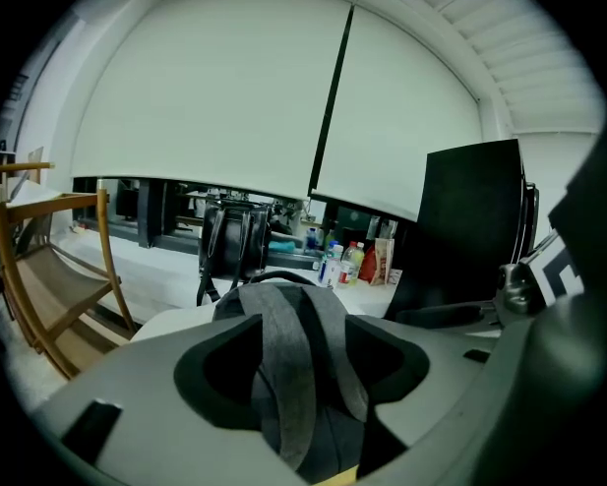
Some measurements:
Query: Could you estimate how far the spot at (204, 120) is from the camera?
(a) 23.6 cm
(b) 12.2 cm
(c) 45.6 cm
(d) 87.9 cm
Result: c
Query: Could you estimate how far the spot at (188, 163) is from the camera?
(a) 203.3 cm
(b) 100.2 cm
(c) 24.3 cm
(d) 49.3 cm
Result: d
Query: Could you estimate how far the spot at (304, 190) is from the camera?
(a) 133.0 cm
(b) 28.1 cm
(c) 61.1 cm
Result: c
